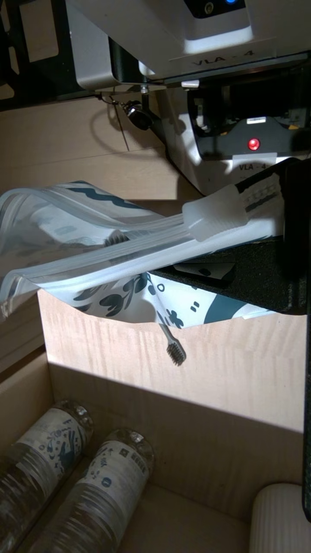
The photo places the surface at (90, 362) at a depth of 354 mm.
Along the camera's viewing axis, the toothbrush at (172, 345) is 291 mm out.
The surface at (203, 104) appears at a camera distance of 759 mm.
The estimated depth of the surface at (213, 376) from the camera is 290 mm.
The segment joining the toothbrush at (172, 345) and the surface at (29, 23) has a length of 441 mm.
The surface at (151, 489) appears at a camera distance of 367 mm.
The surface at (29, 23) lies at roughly 360 mm from the camera.
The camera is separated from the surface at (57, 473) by 318 mm.
